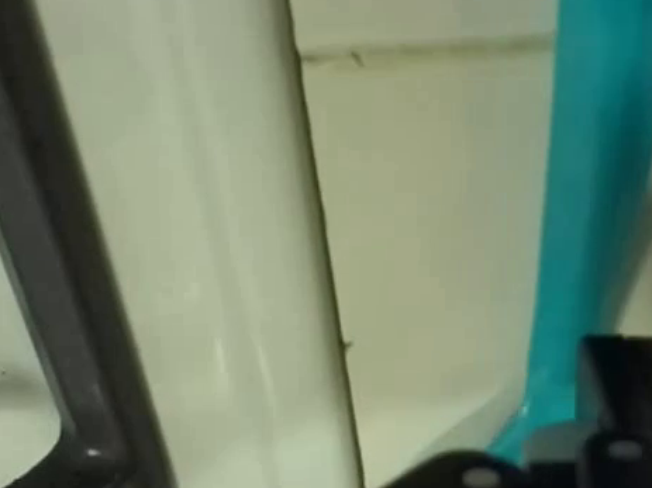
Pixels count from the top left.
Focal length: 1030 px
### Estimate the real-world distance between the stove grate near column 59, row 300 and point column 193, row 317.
I get 2.5 cm.

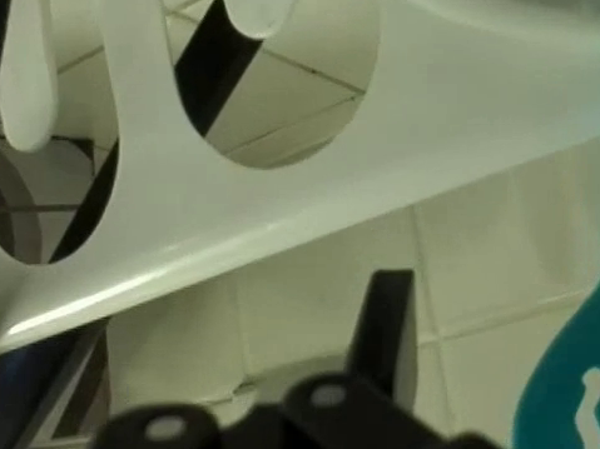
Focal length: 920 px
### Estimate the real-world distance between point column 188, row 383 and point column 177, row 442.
I get 39.3 cm.

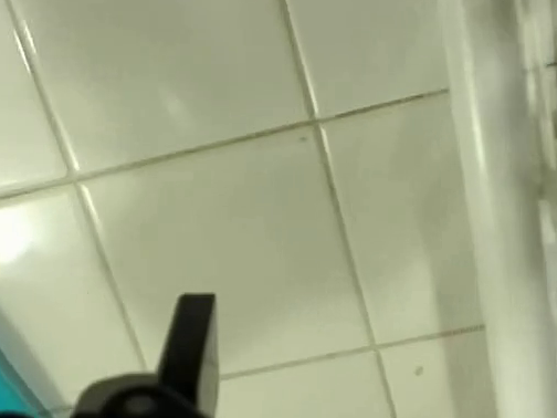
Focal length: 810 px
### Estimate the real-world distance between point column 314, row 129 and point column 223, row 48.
I get 5.2 cm.

